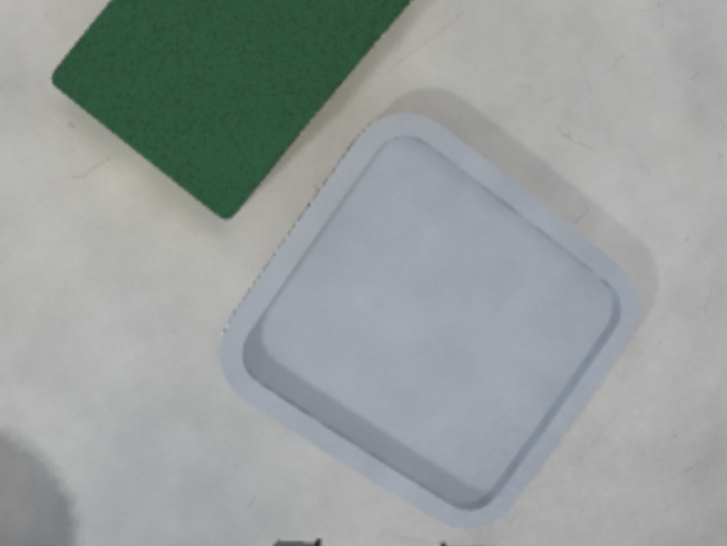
Along the camera's viewing axis, the tray at (430, 323) is 29 cm out.
From the viewpoint of this photo, point (683, 472) is 31 cm away.
The camera depth at point (308, 222) is 27 cm.
The sponge at (249, 18) sits 24 cm from the camera.
